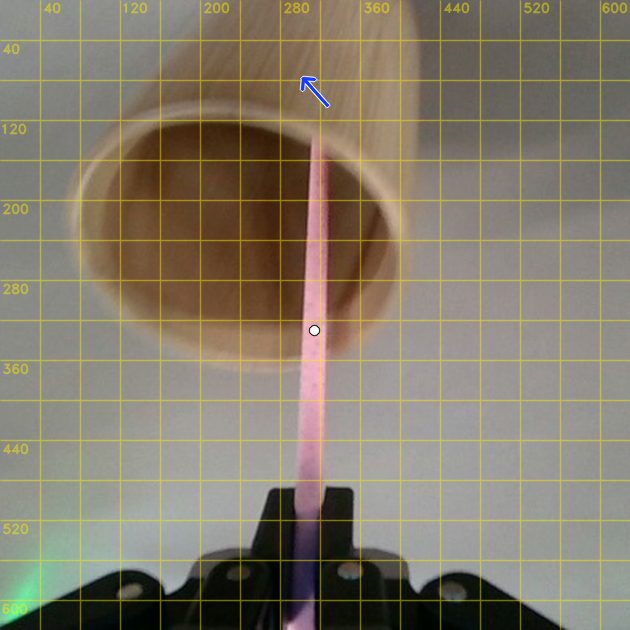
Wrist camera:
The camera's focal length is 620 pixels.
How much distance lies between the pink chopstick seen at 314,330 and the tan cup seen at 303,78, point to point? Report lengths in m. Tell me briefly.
Best guess: 0.063 metres.
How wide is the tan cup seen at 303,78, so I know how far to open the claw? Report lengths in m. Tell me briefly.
I'd say 0.080 metres.
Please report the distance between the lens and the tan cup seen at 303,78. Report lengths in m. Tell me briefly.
I'd estimate 0.146 metres.
